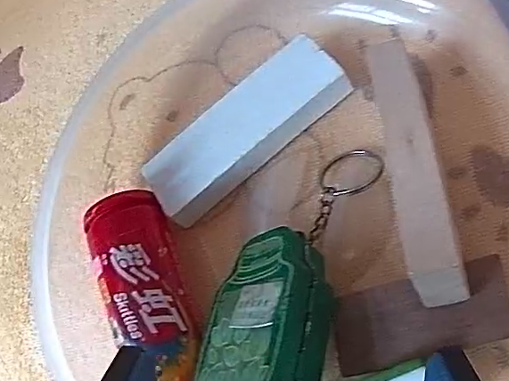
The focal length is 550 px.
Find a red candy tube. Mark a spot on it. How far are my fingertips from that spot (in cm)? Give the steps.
Where the fingertips would meet: pixel (298, 364), depth ≈ 12.9 cm
Red candy tube: pixel (129, 234), depth ≈ 20.5 cm
Ahead = object depth - fingertip depth = 20.5 - 12.9 = 7.6 cm
Right of the fingertips ≈ -6.4 cm
Down from the fingertips ≈ -2.8 cm
Total distance = √(ahead² + right² + down²) = √(7.6² + (-6.4)² + (-2.8)²) = 10.3 cm
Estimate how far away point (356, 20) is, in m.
0.233
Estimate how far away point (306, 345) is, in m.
0.159
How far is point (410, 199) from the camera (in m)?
0.156
